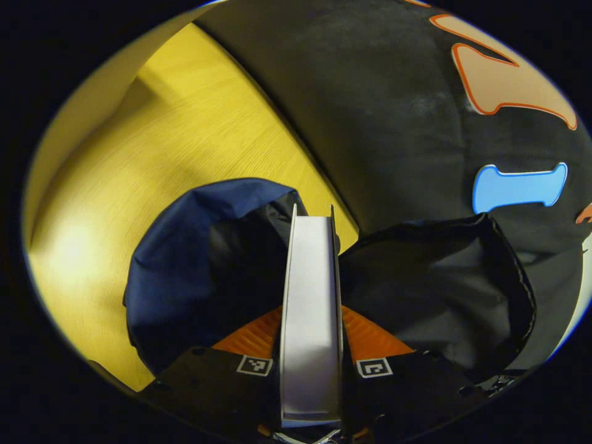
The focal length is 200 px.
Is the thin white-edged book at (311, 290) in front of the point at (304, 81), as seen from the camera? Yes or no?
Yes
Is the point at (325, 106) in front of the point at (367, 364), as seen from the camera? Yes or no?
No
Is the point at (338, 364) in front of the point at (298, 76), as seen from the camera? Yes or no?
Yes
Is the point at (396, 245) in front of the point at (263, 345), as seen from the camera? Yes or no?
No
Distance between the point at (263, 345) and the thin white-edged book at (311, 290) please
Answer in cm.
4.9
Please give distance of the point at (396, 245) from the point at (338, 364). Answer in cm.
16.2
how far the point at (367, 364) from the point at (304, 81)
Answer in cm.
36.3
